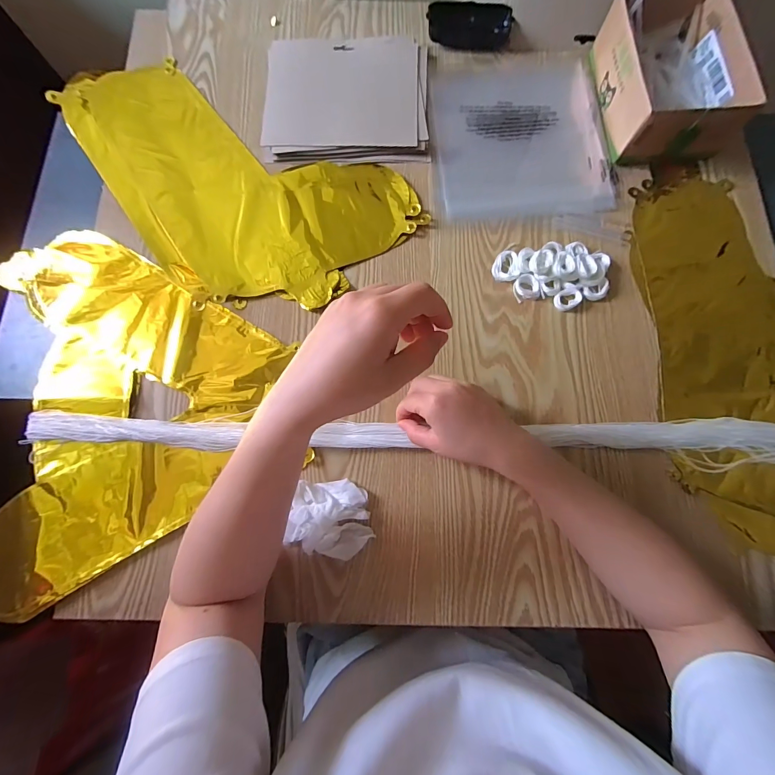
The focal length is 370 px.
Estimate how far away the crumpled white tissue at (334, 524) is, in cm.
36.1
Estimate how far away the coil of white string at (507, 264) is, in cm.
42.6
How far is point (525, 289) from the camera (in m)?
0.412
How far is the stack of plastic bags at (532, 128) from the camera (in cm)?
47.5
